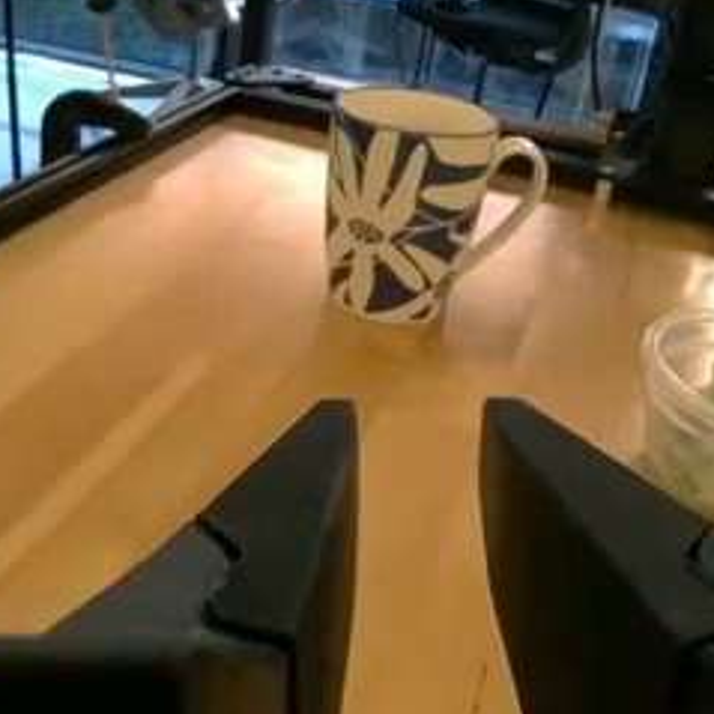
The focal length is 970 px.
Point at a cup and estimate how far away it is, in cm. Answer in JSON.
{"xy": [419, 144], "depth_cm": 46.4}
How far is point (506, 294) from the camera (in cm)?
56.9
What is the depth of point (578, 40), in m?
2.808
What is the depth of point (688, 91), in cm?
69.3
